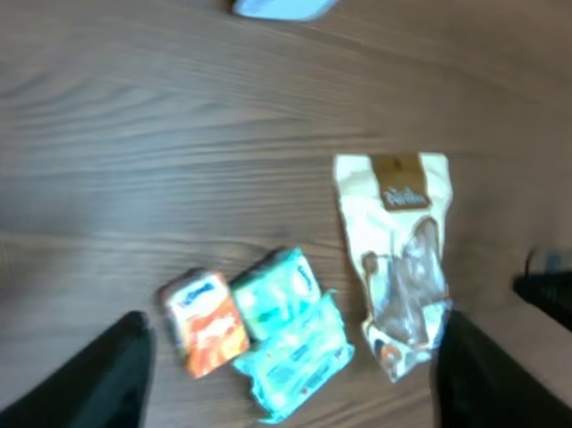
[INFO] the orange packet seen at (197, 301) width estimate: 5.2 centimetres.
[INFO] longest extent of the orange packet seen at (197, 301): 7.9 centimetres.
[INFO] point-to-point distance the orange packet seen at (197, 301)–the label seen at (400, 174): 26.3 centimetres.
